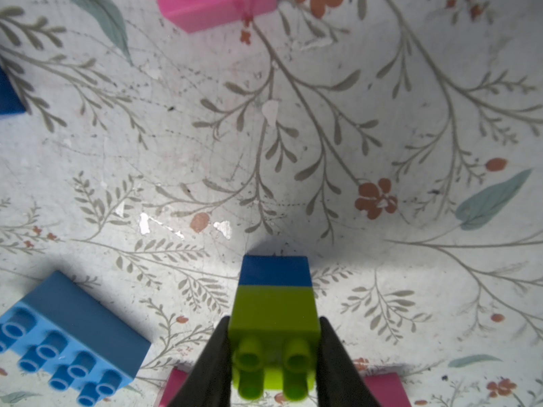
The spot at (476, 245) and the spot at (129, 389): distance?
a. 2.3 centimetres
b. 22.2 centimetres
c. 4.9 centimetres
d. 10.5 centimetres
b.
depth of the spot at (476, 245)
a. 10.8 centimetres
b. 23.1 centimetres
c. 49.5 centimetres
a.
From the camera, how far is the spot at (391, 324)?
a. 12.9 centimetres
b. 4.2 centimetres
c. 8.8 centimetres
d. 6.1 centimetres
a.
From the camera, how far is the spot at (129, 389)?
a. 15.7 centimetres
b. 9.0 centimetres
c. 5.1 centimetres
a.
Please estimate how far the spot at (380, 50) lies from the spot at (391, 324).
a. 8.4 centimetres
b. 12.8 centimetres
b.
